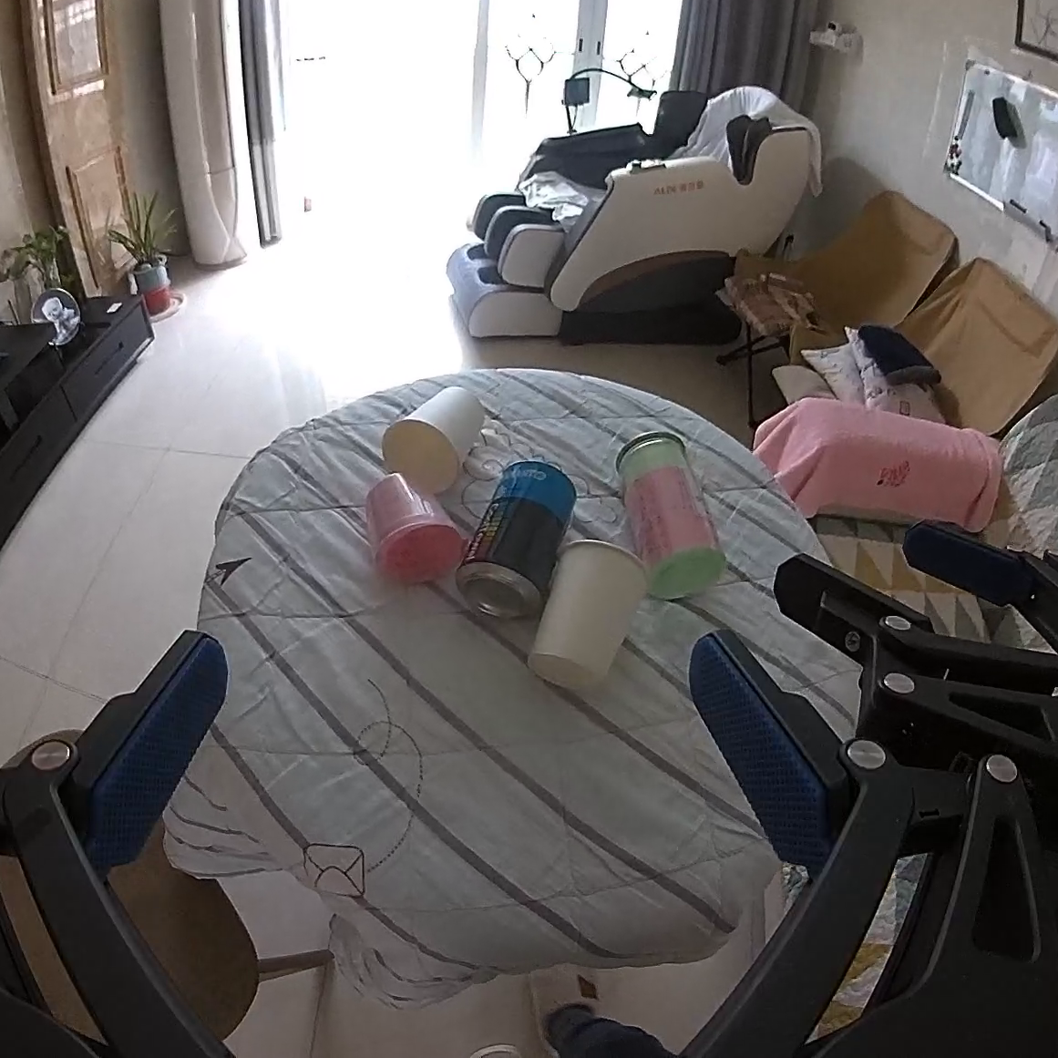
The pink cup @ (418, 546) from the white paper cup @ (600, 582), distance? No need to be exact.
Roughly 13 centimeters in a straight line.
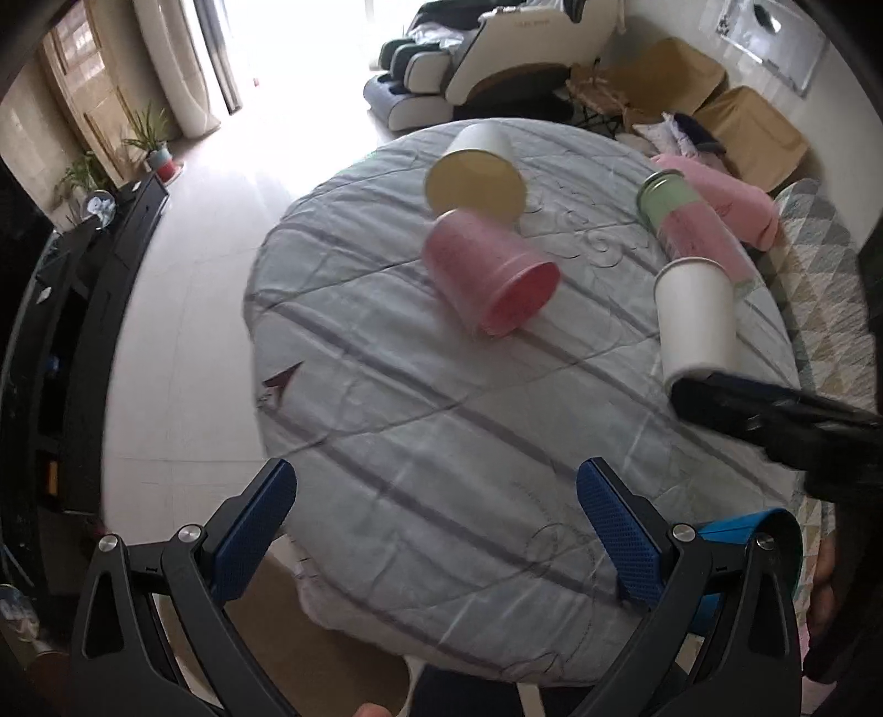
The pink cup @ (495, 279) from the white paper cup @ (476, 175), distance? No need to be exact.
Roughly 9 centimeters in a straight line.
